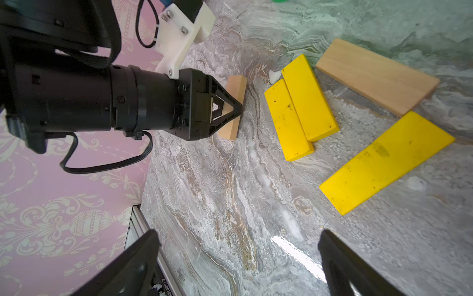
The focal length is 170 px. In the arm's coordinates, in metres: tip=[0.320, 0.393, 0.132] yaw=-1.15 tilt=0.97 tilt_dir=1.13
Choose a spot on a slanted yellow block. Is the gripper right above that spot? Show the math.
Slanted yellow block: pixel (316, 116)
Going straight down, the gripper lands at: (312, 214)
Offset right in the image ≈ 0.019 m
Offset up in the image ≈ 0.093 m
Image right, in the arm's axes = (cos(yaw), sin(yaw)) = (cos(-1.15), sin(-1.15)) = (0.408, -0.913)
Image up, in the arm's axes = (-sin(yaw), cos(yaw)) = (0.913, 0.408)
Move = offset right * image right + offset up * image up = 0.019 * (0.408, -0.913) + 0.093 * (0.913, 0.408) = (0.093, 0.021) m
Target = tip + move = (0.320, 0.393) + (0.093, 0.021) = (0.413, 0.414) m
Distance to move = sqrt(0.093^2 + 0.021^2) = 0.095 m
Lined up (within 0.02 m)? 0.095 >= 0.02, so no
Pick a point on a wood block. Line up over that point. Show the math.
Wood block: pixel (395, 85)
Going straight down, the gripper lands at: (312, 214)
Offset right in the image ≈ 0.080 m
Offset up in the image ≈ 0.102 m
Image right, in the arm's axes = (cos(yaw), sin(yaw)) = (cos(-1.15), sin(-1.15)) = (0.408, -0.913)
Image up, in the arm's axes = (-sin(yaw), cos(yaw)) = (0.913, 0.408)
Move = offset right * image right + offset up * image up = 0.080 * (0.408, -0.913) + 0.102 * (0.913, 0.408) = (0.126, -0.031) m
Target = tip + move = (0.320, 0.393) + (0.126, -0.031) = (0.446, 0.362) m
Distance to move = sqrt(0.126^2 + (-0.031)^2) = 0.130 m
Lined up to begin with (within 0.02 m)? 0.130 >= 0.02, so no
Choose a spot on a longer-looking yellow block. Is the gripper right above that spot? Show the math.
Longer-looking yellow block: pixel (414, 139)
Going straight down, the gripper lands at: (312, 214)
Offset right in the image ≈ 0.084 m
Offset up in the image ≈ 0.061 m
Image right, in the arm's axes = (cos(yaw), sin(yaw)) = (cos(-1.15), sin(-1.15)) = (0.408, -0.913)
Image up, in the arm's axes = (-sin(yaw), cos(yaw)) = (0.913, 0.408)
Move = offset right * image right + offset up * image up = 0.084 * (0.408, -0.913) + 0.061 * (0.913, 0.408) = (0.090, -0.052) m
Target = tip + move = (0.320, 0.393) + (0.090, -0.052) = (0.410, 0.341) m
Distance to move = sqrt(0.090^2 + (-0.052)^2) = 0.104 m
Lined up (within 0.02 m)? 0.104 >= 0.02, so no
